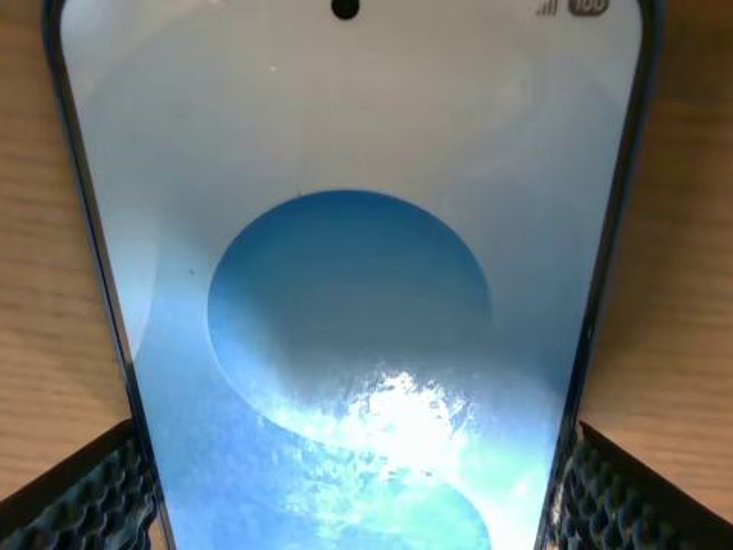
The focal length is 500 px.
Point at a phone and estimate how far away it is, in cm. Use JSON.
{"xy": [351, 158], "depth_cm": 6.9}
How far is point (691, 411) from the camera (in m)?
0.093
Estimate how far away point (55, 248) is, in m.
0.081
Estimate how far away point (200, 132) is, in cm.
7.0
